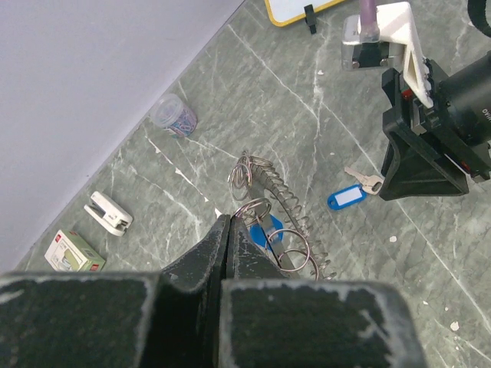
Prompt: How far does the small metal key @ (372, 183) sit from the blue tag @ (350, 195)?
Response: About 3.0cm, straight-line.

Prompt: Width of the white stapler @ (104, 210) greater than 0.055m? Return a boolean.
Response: False

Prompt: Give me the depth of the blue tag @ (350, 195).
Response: The depth is 36.4cm.

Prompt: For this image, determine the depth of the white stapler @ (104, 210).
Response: Its depth is about 50.8cm.

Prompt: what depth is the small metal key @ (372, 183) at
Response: Depth: 35.9cm.

